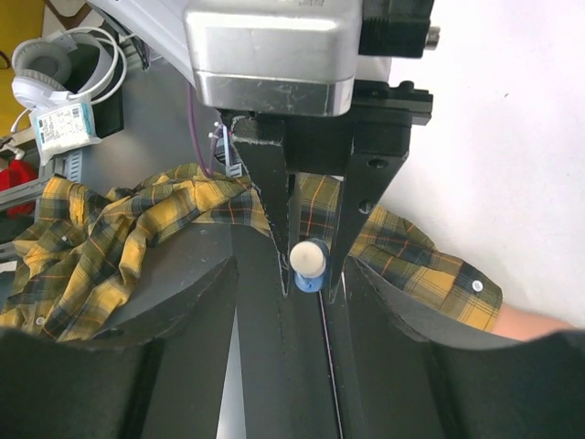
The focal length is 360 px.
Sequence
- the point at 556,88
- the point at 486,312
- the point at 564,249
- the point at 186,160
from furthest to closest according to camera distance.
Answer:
the point at 186,160 > the point at 556,88 > the point at 564,249 > the point at 486,312

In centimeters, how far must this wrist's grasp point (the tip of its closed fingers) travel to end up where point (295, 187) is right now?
4.9

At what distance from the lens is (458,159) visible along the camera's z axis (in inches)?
19.15

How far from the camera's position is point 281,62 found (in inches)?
3.25

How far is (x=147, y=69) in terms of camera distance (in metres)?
0.74

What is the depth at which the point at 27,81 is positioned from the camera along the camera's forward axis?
66.5cm

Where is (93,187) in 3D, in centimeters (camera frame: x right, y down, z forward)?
(-39.7, -7.2, 70.3)

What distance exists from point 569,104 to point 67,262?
77.1 centimetres

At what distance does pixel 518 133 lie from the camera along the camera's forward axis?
468mm

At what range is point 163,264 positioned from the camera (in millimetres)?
599

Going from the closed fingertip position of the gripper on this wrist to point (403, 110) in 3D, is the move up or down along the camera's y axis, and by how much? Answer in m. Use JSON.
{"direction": "up", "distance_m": 0.061}

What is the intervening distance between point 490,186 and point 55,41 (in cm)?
87.1

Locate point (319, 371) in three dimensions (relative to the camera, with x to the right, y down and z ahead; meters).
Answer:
(0.035, 0.199, 0.478)

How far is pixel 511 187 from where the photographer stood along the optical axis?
45.5 centimetres

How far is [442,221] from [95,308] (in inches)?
21.75

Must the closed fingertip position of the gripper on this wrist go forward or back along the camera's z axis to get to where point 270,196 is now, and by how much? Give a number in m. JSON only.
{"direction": "forward", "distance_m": 0.022}

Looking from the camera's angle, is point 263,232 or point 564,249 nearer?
point 564,249

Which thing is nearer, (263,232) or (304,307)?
(304,307)

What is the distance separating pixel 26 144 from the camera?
204.7cm

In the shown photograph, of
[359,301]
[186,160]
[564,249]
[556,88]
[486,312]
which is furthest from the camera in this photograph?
[186,160]

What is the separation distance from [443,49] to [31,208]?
2.812 feet

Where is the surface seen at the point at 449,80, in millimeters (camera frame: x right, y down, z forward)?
(228, -211, 518)

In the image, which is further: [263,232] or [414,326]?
[263,232]

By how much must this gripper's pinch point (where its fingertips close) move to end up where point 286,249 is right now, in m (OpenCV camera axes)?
(-0.002, -0.004, 0.046)

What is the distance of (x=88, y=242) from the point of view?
0.57m

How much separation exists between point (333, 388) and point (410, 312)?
428 millimetres
